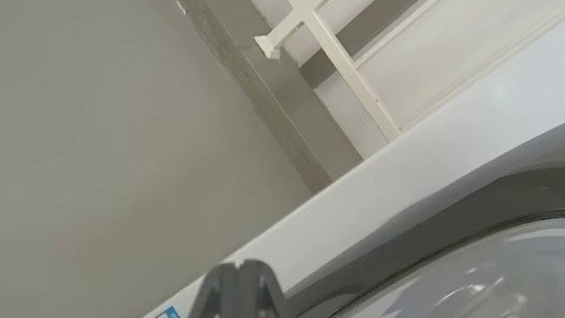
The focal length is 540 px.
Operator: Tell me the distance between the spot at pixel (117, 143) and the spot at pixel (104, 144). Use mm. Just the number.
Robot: 31
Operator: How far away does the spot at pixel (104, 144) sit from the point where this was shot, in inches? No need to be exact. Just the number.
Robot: 35
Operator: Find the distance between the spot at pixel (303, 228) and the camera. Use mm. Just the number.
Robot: 533
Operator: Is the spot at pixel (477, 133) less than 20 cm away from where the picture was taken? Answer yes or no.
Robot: No
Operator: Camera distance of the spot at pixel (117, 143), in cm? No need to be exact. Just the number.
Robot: 91
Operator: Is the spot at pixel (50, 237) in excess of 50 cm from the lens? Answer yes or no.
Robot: Yes
